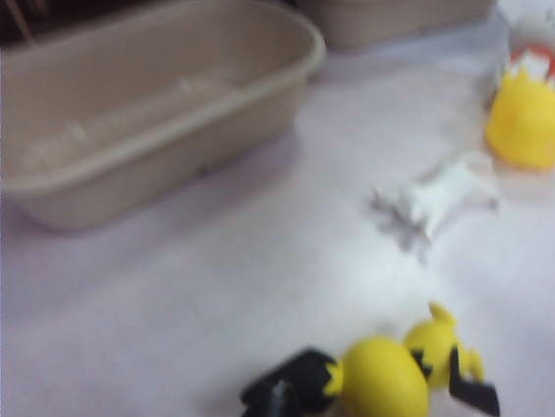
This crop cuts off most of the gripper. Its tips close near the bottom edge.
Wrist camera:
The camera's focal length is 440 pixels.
the yellow mouse doll at 385,383 L/R of the gripper: right
the yellow mouse doll at 385,383 distance from lens: 130 millimeters
